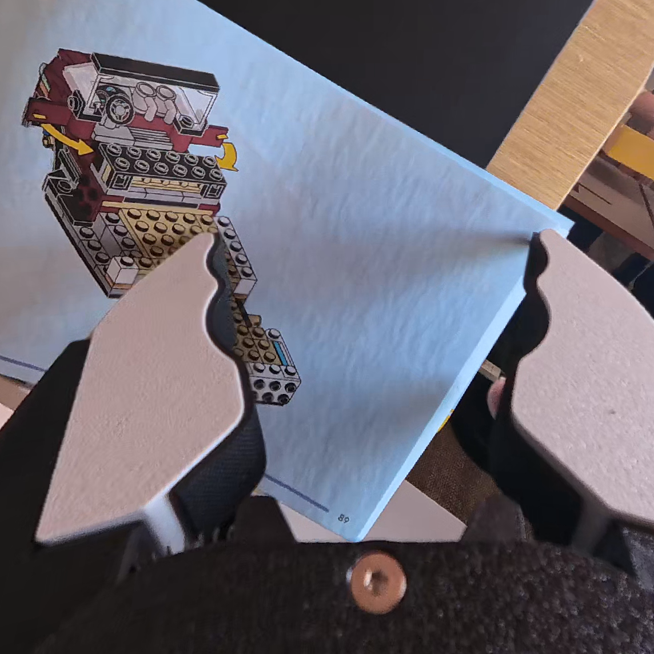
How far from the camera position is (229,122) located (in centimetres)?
12.3

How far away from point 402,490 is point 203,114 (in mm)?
337

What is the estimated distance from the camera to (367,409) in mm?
151

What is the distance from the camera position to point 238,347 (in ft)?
0.485

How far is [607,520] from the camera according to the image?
0.060 metres

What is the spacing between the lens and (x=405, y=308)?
0.137m

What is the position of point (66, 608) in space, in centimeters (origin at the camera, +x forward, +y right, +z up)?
(6.0, -2.8, -3.0)

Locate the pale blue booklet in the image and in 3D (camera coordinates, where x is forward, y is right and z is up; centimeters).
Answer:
(363, 244), at (13.1, 1.2, 2.5)

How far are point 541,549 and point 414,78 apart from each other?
0.114 m

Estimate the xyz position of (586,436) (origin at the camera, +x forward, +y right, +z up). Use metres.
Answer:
(0.068, 0.040, -0.016)

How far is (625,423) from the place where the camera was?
69 mm

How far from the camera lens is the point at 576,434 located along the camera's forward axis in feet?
0.225

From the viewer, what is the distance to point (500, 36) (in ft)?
0.358
